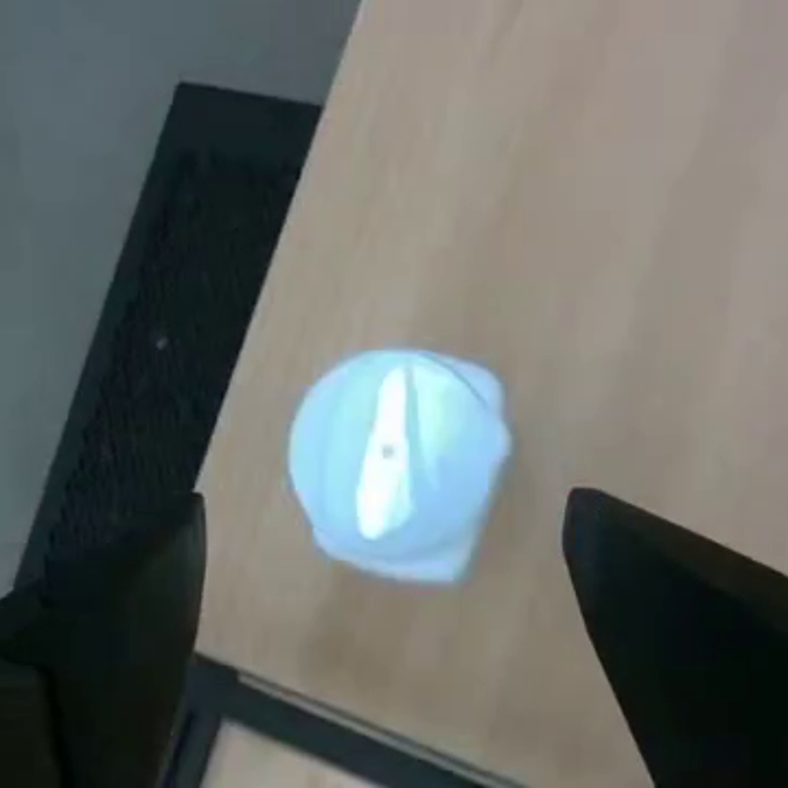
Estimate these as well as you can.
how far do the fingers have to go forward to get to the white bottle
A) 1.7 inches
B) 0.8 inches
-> B) 0.8 inches
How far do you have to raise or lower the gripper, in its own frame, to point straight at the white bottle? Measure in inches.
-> 0.2 inches up
